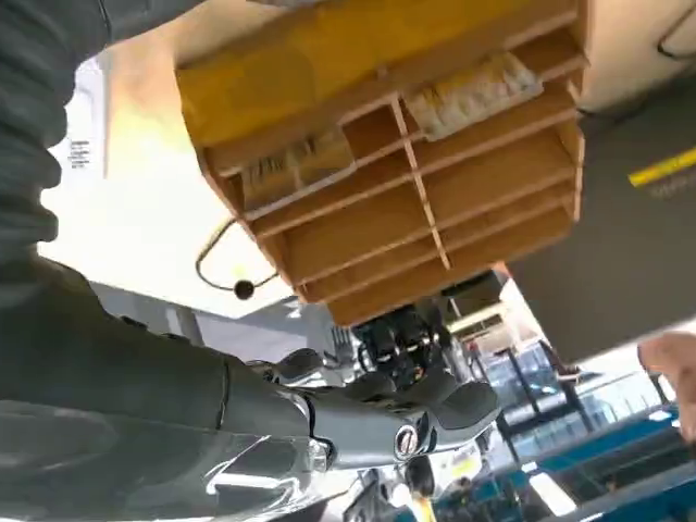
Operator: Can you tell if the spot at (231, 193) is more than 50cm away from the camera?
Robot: no
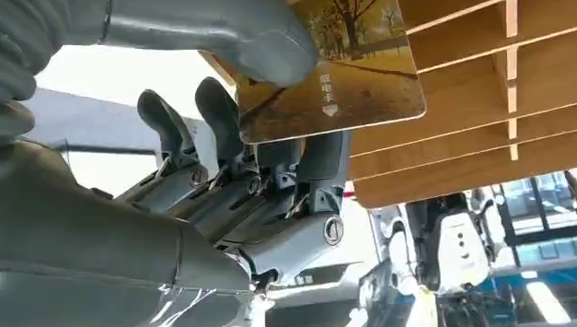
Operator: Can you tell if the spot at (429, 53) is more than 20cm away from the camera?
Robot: no
